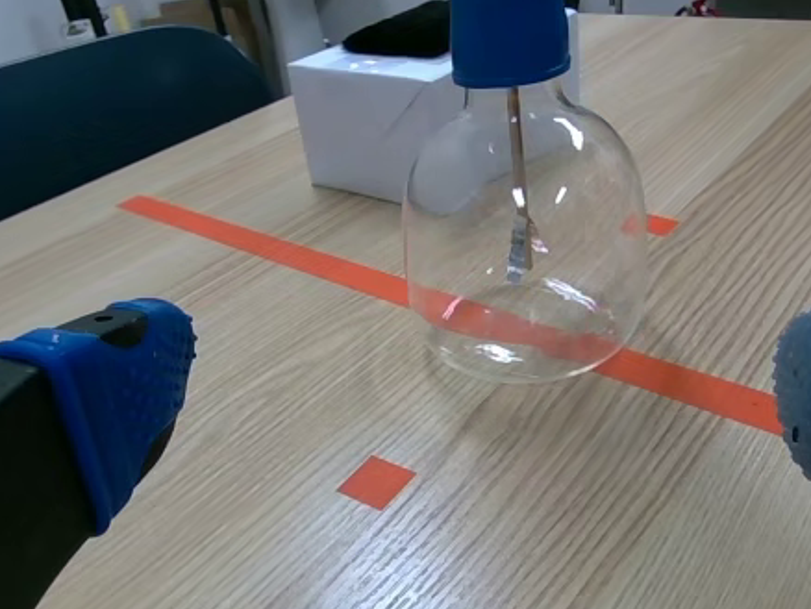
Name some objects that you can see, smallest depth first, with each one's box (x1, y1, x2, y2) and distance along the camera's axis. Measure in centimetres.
- white box: [289, 9, 580, 204]; 41.3 cm
- black cloth: [343, 0, 450, 57]; 42.9 cm

